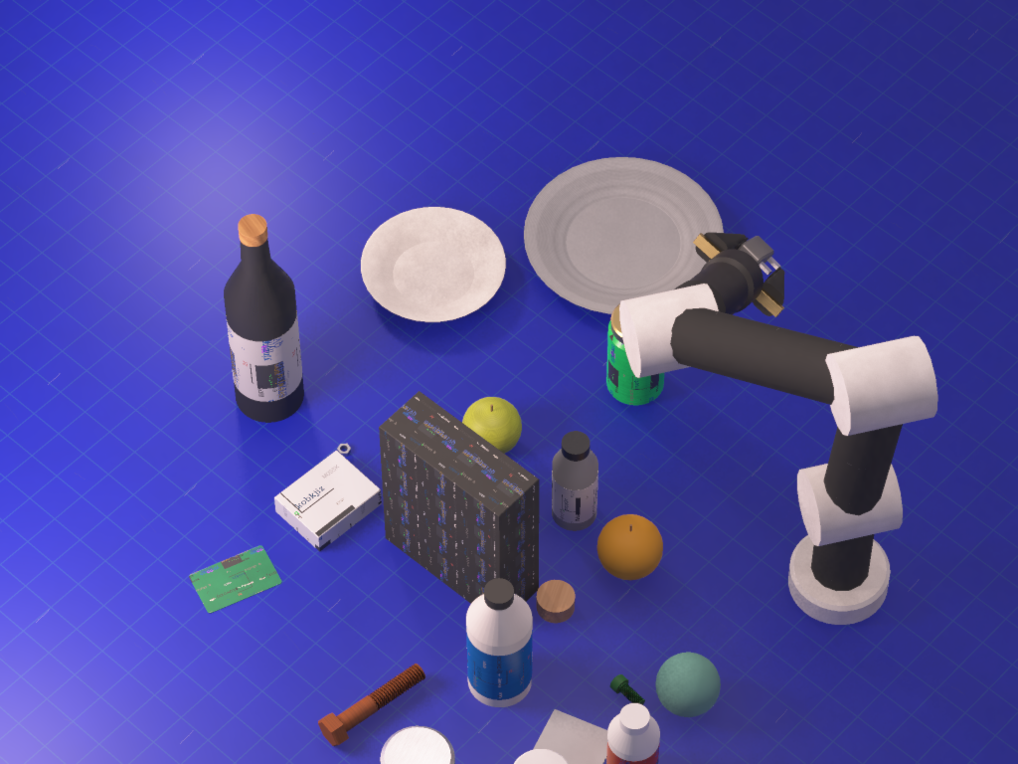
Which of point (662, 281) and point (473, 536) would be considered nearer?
point (473, 536)

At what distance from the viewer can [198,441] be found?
3795 millimetres

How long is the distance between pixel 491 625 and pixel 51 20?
1.08 metres

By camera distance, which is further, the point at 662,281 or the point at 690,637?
the point at 662,281

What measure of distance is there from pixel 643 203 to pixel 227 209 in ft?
1.57

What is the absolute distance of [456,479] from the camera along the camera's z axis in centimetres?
351.0

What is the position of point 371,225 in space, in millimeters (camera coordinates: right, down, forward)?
(-157, -179, 3968)

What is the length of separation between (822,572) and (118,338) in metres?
0.84

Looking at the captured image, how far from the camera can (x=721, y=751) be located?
3567 millimetres

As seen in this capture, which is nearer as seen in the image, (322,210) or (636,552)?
(636,552)

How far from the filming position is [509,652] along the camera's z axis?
11.520 ft

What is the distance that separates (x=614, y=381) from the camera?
379.5 centimetres

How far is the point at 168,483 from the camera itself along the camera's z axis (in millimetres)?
3762

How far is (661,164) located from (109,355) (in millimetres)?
671

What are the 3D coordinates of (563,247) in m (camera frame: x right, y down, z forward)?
(0.061, -0.153, 3.942)

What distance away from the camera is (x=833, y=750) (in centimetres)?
356.7

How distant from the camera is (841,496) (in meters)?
3.49

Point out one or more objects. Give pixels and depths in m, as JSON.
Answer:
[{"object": "bottle", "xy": [262, 329], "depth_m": 3.670}, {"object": "plate", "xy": [617, 231], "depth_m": 3.957}]
